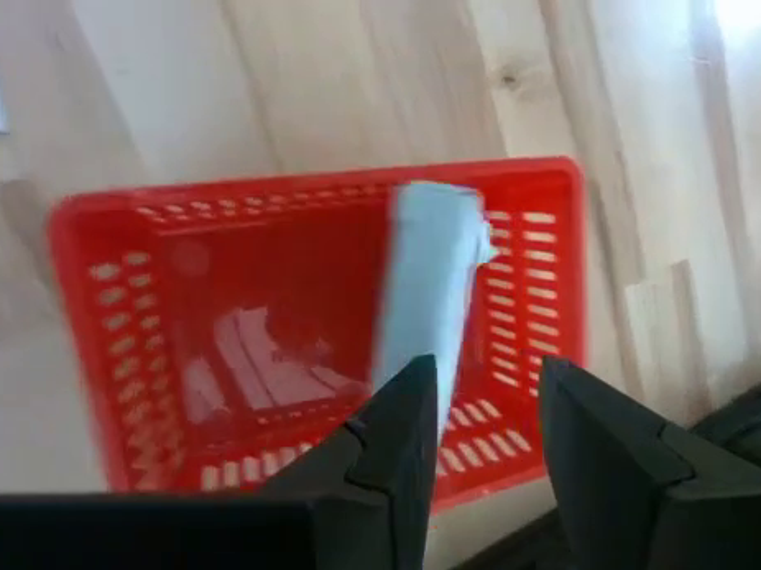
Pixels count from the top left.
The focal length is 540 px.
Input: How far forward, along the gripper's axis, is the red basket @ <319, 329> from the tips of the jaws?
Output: 8.6 cm.
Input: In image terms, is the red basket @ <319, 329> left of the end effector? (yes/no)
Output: Yes.
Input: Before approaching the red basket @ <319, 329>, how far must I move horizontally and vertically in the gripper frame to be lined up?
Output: 5.9 cm to the left, 2.8 cm down.
